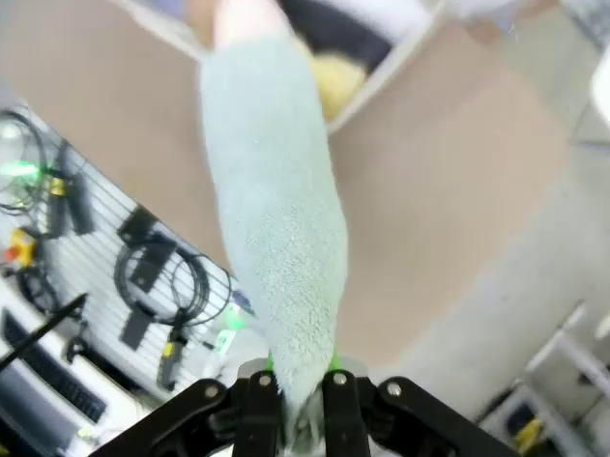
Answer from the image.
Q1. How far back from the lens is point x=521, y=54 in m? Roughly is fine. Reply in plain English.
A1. The picture puts point x=521, y=54 at a depth of 1.3 m.

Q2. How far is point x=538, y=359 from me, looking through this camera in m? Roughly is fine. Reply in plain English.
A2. The depth of point x=538, y=359 is 1.6 m.

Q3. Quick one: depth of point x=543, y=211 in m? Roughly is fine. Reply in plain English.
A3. The camera sees point x=543, y=211 at a depth of 1.4 m.

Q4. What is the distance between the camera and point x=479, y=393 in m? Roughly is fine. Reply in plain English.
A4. In this image, the depth of point x=479, y=393 is roughly 1.7 m.

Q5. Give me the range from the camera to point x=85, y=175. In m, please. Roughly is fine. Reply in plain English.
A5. The picture puts point x=85, y=175 at a depth of 0.7 m.

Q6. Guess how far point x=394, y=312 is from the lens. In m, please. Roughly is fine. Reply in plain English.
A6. Along the camera's viewing axis, point x=394, y=312 is 0.6 m out.

